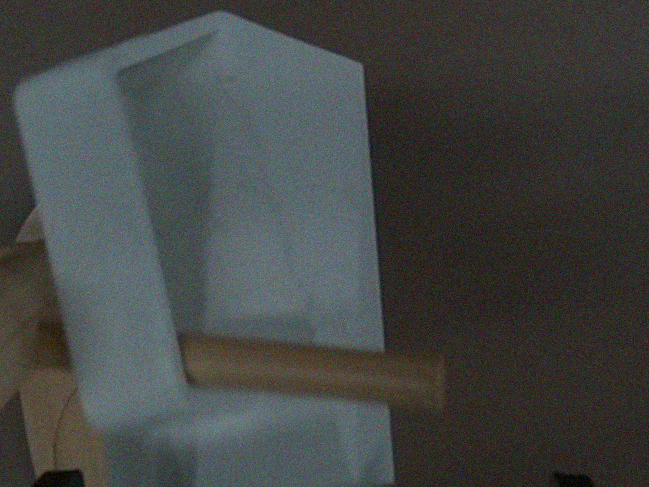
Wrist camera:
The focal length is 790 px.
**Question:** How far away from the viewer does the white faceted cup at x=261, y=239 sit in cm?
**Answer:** approx. 16.2 cm

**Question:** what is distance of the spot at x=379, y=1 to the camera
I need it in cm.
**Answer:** approx. 40.7 cm

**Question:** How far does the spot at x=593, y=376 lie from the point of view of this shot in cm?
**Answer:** approx. 44.5 cm

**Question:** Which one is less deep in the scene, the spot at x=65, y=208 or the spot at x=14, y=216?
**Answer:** the spot at x=65, y=208

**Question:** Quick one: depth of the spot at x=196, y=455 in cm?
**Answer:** approx. 16.3 cm

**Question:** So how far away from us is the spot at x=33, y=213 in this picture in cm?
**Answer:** approx. 39.2 cm

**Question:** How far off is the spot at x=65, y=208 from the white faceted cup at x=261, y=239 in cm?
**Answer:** approx. 3.9 cm

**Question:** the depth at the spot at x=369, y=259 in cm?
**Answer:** approx. 18.1 cm

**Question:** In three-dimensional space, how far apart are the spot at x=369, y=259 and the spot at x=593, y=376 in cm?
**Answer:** approx. 31.0 cm

